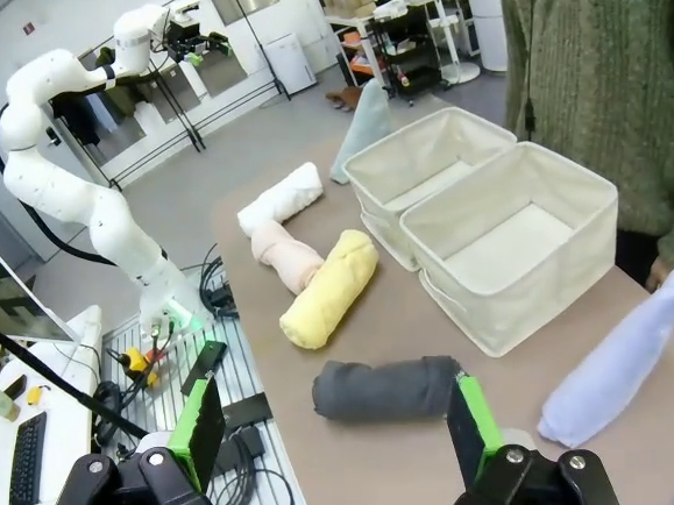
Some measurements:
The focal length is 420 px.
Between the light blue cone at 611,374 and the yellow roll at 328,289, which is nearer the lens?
The light blue cone is nearer.
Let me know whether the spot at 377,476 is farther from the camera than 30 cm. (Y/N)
Y
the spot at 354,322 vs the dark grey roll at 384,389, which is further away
It would be the spot at 354,322.
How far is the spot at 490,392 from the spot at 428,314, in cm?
It comes to 17.3 cm.
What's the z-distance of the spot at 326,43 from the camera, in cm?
418.6 cm or so.
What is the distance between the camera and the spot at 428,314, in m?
Roughly 0.664 m.
